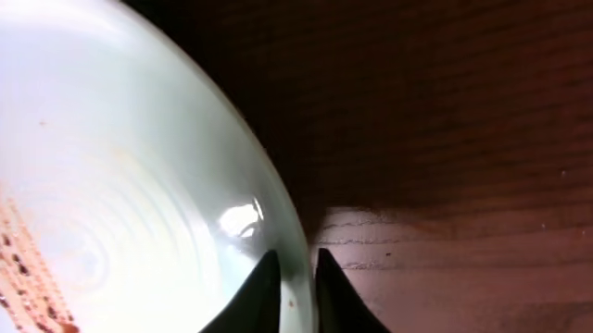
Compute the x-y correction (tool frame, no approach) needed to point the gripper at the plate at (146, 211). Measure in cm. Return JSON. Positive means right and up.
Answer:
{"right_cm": -5.3, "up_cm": 1.1}
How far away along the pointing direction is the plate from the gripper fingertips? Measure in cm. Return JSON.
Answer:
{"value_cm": 1.9}
